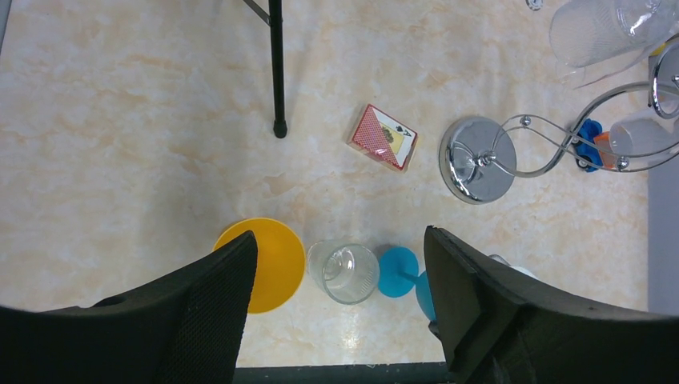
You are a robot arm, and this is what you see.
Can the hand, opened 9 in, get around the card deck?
yep
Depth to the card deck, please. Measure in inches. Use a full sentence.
By my estimate, the card deck is 20.1 in from the camera.
